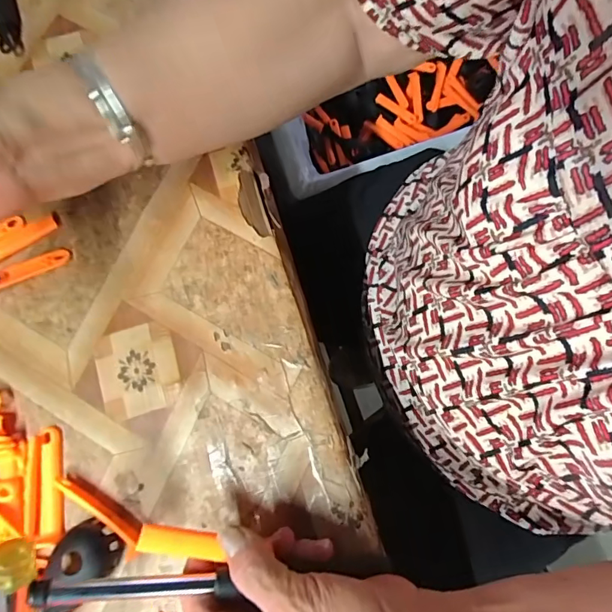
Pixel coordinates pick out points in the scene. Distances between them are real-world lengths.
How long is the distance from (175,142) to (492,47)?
207 millimetres

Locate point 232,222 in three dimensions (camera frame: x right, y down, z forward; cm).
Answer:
(-5.2, -6.3, 35.0)

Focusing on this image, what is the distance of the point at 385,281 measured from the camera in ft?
1.35

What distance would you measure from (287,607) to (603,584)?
0.18 m

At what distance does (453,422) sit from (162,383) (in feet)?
0.68

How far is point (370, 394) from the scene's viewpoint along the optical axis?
912 mm

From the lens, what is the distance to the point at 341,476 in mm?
296

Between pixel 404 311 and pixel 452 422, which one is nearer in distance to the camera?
pixel 452 422

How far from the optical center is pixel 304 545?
270 mm

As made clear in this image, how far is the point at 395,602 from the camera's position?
0.23 metres

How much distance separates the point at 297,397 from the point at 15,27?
38.8 centimetres

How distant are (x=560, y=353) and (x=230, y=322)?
0.719 ft

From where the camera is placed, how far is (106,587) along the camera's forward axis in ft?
0.80

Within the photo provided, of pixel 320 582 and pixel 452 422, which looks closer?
pixel 320 582

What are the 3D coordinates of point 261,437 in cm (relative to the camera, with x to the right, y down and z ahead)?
(-2.8, 9.1, 31.1)

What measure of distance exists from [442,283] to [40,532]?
1.022 feet

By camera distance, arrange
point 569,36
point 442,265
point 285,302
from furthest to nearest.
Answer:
point 285,302 → point 442,265 → point 569,36

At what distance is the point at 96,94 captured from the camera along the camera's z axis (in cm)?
25.0

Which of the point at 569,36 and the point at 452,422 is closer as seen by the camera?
the point at 569,36

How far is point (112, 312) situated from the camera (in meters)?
0.35

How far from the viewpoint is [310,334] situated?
32.7cm

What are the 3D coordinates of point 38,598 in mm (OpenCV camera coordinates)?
(-129, 144, 235)

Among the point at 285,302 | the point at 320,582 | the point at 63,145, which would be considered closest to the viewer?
the point at 320,582
